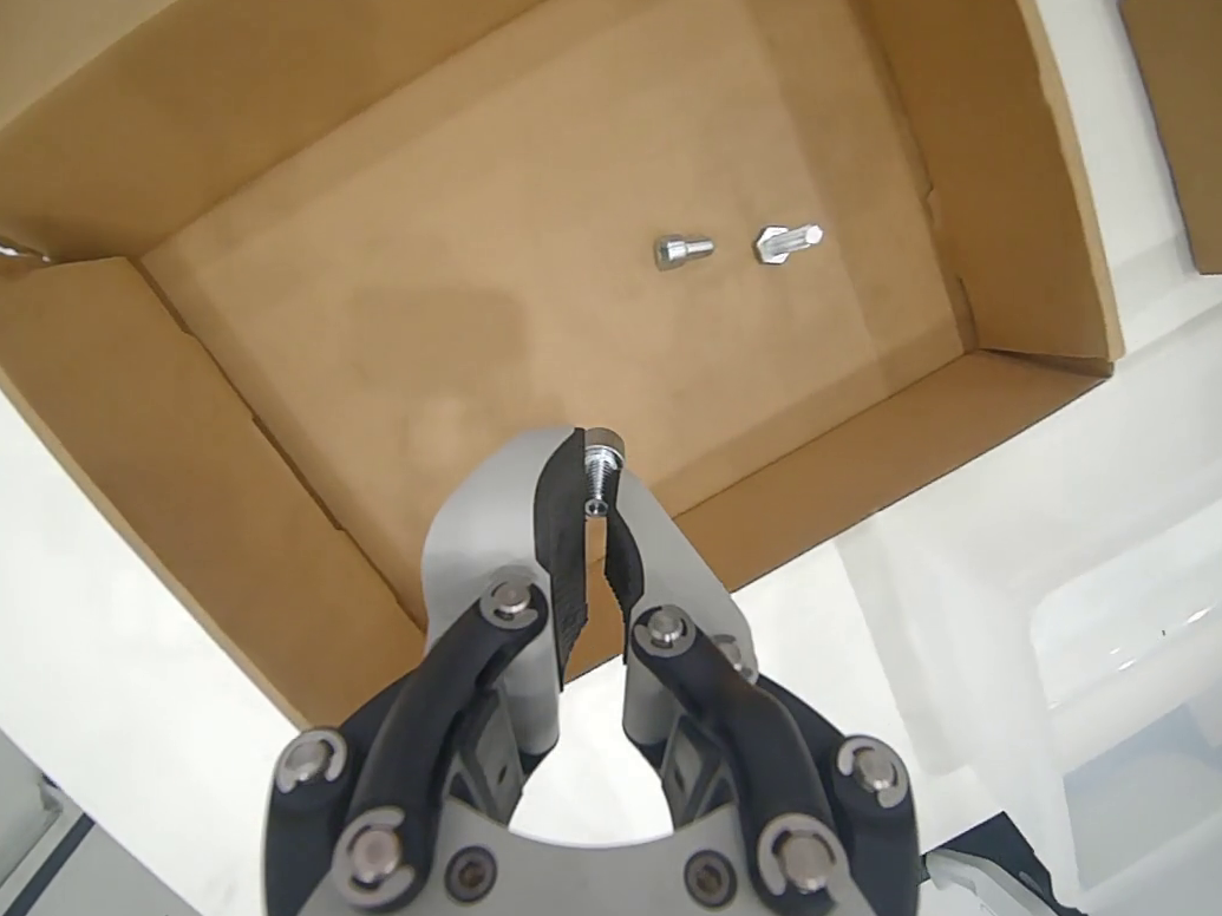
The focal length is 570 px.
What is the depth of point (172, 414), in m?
0.195
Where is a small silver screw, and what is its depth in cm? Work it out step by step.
Position in the image: (775, 242)
Edges: (753, 246), (819, 242)
Apparent size = sqrt((819 - 753)^2 + (246 - 242)^2) = 66 px
True size ≈ 2.6 cm
Depth = focal length * true size / apparent size = 570 * 2.6 / 66 = 22.5 cm
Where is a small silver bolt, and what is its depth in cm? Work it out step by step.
Position in the image: (674, 252)
Edges: (654, 254), (713, 248)
Apparent size = sqrt((713 - 654)^2 + (254 - 248)^2) = 59 px
True size ≈ 2.4 cm
Depth = focal length * true size / apparent size = 570 * 2.4 / 59 = 23.2 cm
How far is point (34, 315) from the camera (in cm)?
16.7
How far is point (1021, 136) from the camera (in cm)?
17.6
